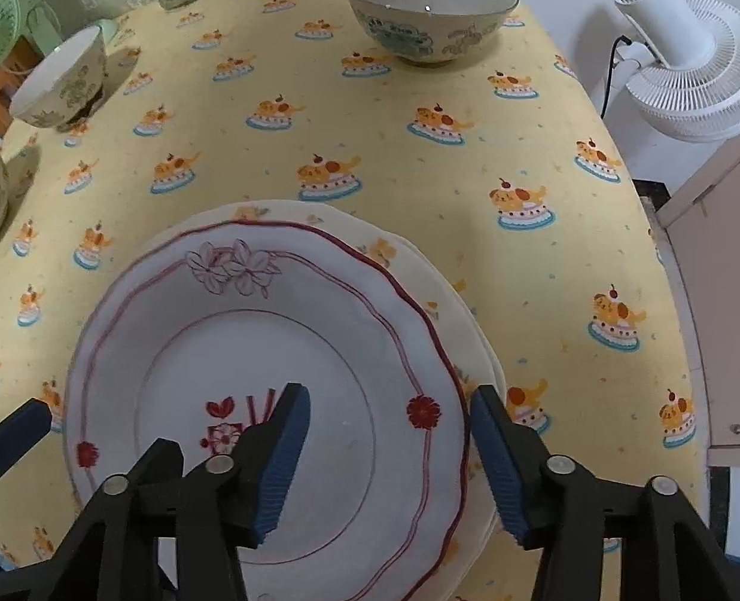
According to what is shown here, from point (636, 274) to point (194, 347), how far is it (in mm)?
246

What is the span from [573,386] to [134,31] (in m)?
0.593

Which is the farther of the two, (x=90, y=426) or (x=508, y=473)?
(x=90, y=426)

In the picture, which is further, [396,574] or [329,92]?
[329,92]

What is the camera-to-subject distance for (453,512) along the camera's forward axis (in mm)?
112

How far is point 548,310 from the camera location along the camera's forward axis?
0.585ft

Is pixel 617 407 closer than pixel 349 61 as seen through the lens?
Yes

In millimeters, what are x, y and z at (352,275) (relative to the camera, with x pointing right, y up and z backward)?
(-6, 9, -136)

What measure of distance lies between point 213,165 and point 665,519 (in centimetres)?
27.4

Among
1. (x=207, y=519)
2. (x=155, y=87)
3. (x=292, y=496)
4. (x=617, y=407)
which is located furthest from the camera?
(x=155, y=87)

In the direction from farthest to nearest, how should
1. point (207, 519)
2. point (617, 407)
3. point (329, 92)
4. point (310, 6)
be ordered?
point (310, 6), point (329, 92), point (617, 407), point (207, 519)

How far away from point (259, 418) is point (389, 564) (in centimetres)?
7.9

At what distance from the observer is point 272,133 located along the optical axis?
0.737 feet

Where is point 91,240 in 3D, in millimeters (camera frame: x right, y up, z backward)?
(-204, 43, -210)

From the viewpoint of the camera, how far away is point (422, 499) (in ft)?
0.380

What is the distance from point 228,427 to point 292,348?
0.046m

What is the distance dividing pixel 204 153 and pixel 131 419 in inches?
6.97

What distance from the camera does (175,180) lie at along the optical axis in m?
0.219

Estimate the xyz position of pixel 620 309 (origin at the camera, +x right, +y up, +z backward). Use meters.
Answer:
(0.143, -0.005, -0.176)

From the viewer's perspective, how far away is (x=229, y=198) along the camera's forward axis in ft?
0.689

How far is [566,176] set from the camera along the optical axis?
0.204 m

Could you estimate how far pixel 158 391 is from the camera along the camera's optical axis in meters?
0.148

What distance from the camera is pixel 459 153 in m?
0.212
